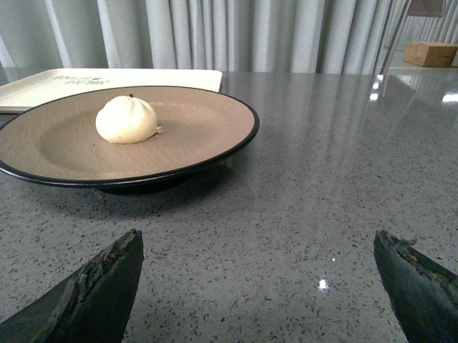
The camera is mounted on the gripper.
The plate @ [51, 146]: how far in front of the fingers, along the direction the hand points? roughly 15.8 cm
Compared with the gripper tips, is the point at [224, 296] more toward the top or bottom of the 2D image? bottom
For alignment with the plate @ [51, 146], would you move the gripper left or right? left
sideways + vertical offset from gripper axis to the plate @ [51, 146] 16.9 cm to the left / 3.6 cm down
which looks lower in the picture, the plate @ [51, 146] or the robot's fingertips the robot's fingertips
